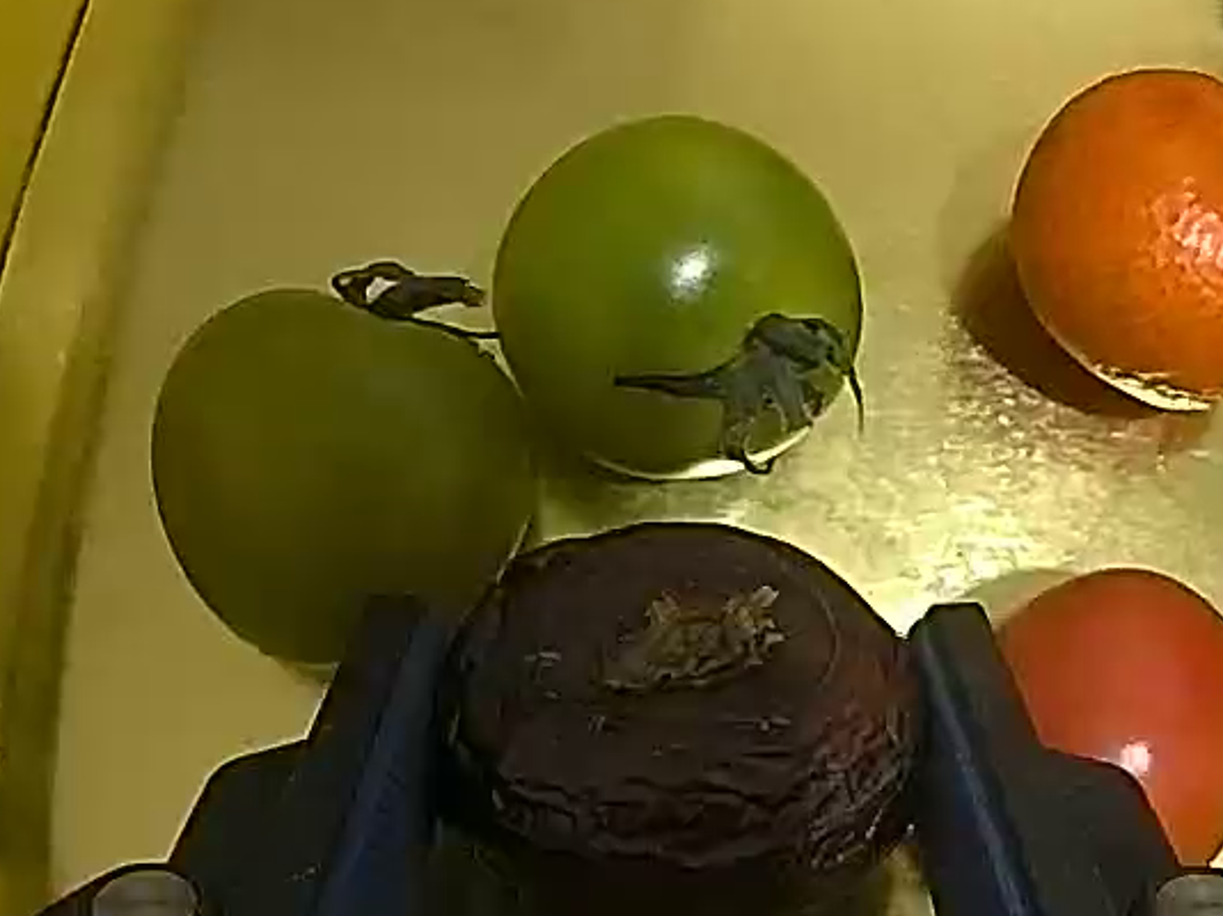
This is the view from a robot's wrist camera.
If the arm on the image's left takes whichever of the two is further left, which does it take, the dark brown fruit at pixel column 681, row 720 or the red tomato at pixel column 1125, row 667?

the dark brown fruit

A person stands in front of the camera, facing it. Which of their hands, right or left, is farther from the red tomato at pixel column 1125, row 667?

right

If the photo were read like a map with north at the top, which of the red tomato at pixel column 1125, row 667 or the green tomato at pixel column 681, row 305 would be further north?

the green tomato

